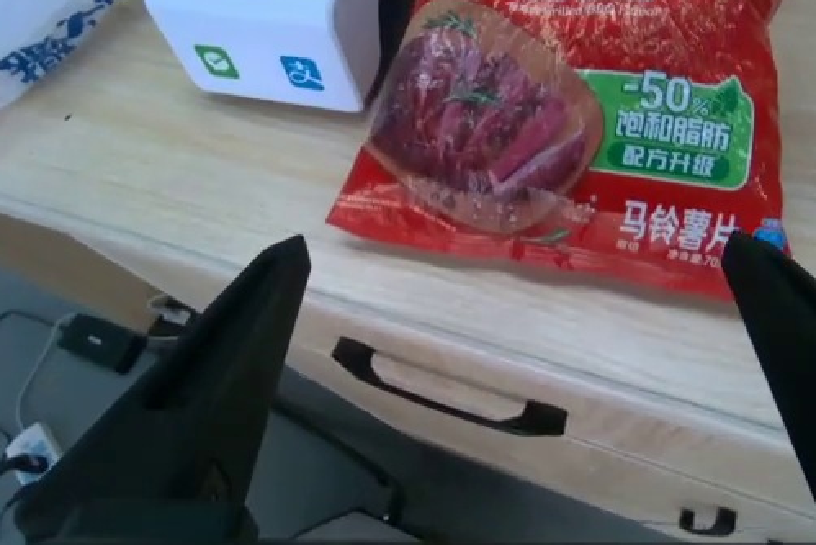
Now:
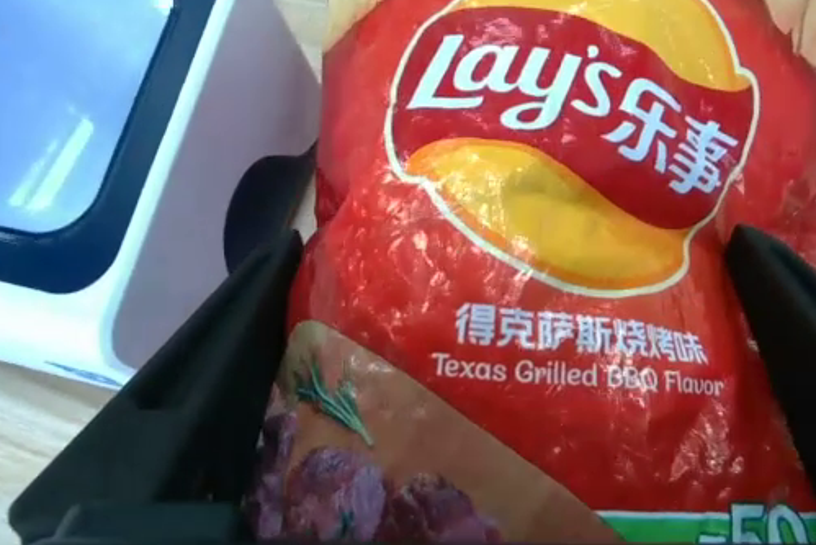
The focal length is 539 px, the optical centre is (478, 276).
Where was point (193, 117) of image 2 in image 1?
out of view
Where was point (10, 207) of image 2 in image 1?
out of view
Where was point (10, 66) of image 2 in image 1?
out of view
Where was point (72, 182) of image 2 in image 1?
out of view
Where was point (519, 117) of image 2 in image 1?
out of view
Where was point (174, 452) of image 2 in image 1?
on the gripper
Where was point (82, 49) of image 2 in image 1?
out of view
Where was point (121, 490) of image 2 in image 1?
on the gripper
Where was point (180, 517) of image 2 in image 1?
on the gripper
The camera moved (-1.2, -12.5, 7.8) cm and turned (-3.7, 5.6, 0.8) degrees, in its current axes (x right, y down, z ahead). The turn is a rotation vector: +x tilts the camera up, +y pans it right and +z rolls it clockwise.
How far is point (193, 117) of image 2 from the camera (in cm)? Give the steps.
Match in image 1: out of view, so can't triangulate
Depth by eye ≈ 11.4 cm
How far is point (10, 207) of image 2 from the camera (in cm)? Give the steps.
Match in image 1: out of view, so can't triangulate
Depth by eye ≈ 11.7 cm
